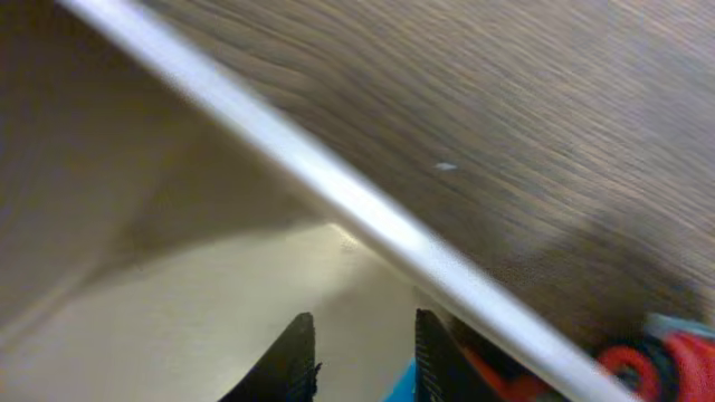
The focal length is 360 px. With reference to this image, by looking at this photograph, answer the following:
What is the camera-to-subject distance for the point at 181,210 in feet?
0.420

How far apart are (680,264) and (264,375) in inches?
7.47

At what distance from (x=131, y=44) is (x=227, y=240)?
0.252ft

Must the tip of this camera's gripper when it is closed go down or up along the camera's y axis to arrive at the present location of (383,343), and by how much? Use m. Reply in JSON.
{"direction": "down", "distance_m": 0.024}

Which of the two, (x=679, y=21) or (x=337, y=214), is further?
(x=679, y=21)

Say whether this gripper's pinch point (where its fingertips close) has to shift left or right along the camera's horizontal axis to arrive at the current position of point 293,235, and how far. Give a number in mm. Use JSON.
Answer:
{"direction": "left", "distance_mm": 23}

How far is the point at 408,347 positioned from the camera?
5.84 inches

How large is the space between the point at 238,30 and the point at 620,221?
17.6 cm

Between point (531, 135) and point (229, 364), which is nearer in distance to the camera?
point (229, 364)

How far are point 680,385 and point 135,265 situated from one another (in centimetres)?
18.9

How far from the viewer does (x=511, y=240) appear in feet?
0.486

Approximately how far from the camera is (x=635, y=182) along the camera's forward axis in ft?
0.518

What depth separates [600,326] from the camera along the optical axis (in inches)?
6.07

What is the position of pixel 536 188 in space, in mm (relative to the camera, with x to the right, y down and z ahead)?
(76, -5, 150)

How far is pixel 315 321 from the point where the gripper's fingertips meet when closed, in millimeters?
52

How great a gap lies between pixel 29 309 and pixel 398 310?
12.9cm

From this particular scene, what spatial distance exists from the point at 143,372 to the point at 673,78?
0.249m

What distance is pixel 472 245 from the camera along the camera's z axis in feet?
0.476

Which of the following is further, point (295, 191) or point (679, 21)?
point (679, 21)

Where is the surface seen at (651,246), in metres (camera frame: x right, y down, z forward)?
(0.132, 0.021, 0.159)

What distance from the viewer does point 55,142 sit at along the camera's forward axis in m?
0.122

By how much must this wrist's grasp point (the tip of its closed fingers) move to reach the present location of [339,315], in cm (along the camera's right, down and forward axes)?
(-0.6, 1.1, 5.0)

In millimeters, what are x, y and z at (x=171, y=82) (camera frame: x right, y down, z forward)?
(-65, -42, 128)

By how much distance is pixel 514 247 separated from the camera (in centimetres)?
14.8

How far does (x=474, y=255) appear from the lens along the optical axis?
0.145 meters
